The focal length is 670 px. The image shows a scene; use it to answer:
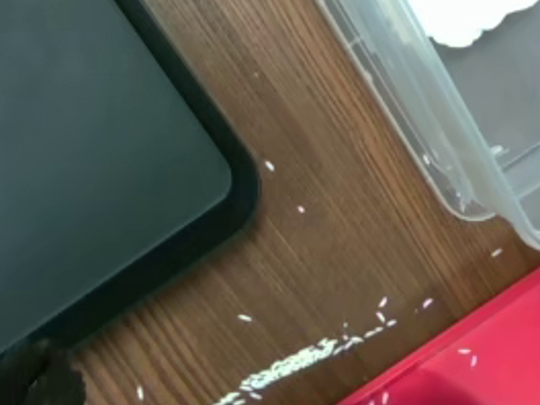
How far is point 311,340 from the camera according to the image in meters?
0.35

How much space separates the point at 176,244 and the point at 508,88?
0.19 meters

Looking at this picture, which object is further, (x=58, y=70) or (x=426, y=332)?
(x=426, y=332)

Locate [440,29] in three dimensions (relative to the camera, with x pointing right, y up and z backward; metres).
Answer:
(0.085, 0.087, -0.319)

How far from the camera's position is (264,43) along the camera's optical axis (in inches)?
12.96

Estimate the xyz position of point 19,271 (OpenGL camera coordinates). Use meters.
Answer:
(-0.111, -0.030, -0.331)

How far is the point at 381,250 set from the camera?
351 mm

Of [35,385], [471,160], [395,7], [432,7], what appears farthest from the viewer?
[432,7]

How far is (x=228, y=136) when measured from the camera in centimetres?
33.0

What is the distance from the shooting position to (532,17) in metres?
0.34

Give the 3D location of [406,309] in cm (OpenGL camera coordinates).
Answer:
(7.4, -5.8, -35.7)

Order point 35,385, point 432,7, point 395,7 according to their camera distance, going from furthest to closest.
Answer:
point 432,7
point 395,7
point 35,385

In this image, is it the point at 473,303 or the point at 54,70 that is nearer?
the point at 54,70

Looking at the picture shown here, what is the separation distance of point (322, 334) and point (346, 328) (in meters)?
0.01

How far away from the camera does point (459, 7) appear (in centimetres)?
31.5

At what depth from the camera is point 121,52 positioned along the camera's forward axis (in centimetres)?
32.0

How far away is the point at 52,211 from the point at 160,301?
0.215ft

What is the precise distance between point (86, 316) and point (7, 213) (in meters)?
0.06

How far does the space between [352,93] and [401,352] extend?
0.14 meters

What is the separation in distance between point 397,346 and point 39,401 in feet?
0.94

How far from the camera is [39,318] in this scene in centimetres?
33.4

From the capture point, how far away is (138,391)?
1.141 feet
